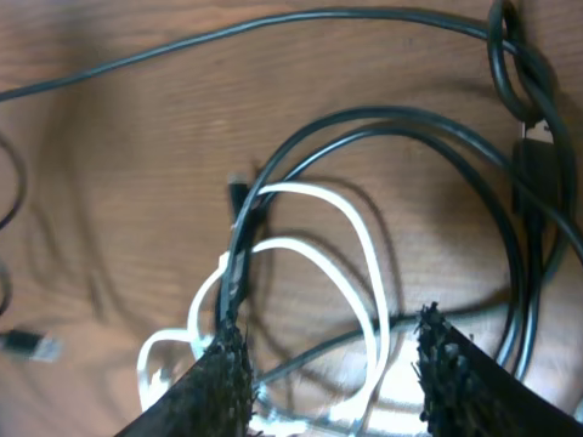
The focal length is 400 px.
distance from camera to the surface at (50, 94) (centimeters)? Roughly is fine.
32 centimeters
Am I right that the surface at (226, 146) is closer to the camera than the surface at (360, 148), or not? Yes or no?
no
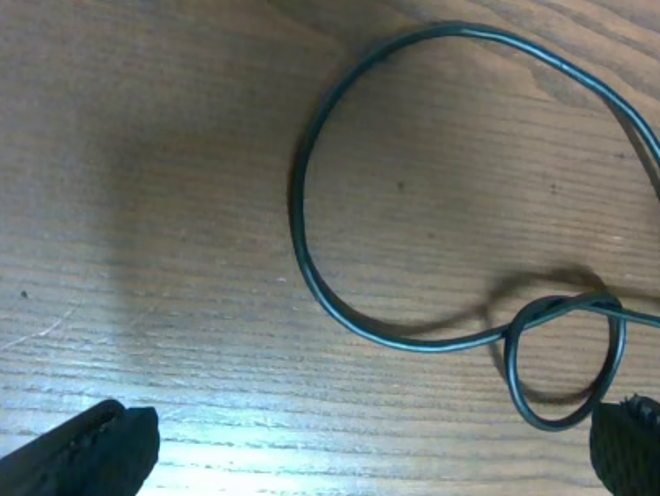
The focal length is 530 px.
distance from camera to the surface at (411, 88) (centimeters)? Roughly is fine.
20 centimeters
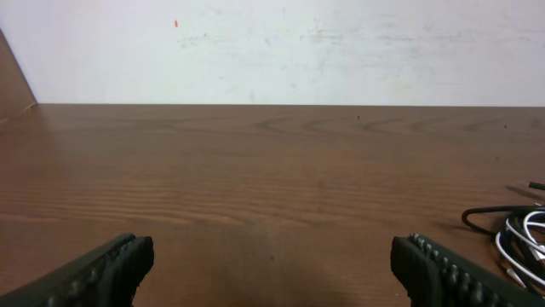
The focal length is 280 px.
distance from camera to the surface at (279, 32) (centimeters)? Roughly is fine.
54 centimeters
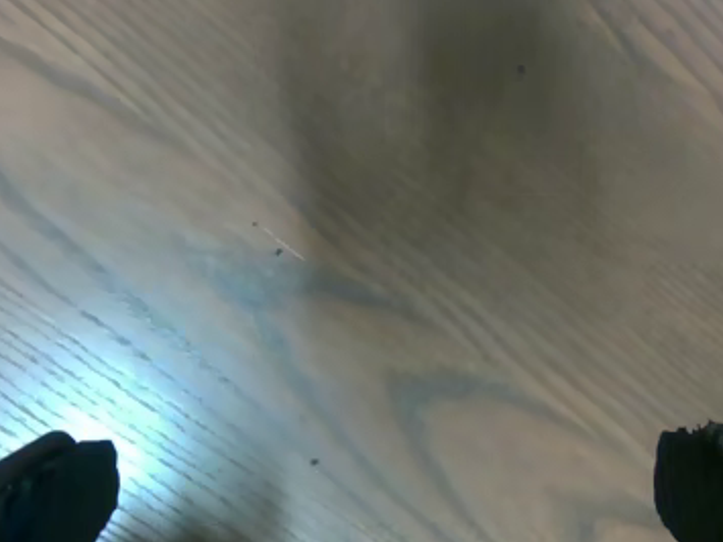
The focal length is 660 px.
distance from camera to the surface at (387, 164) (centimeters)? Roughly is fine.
32 centimeters
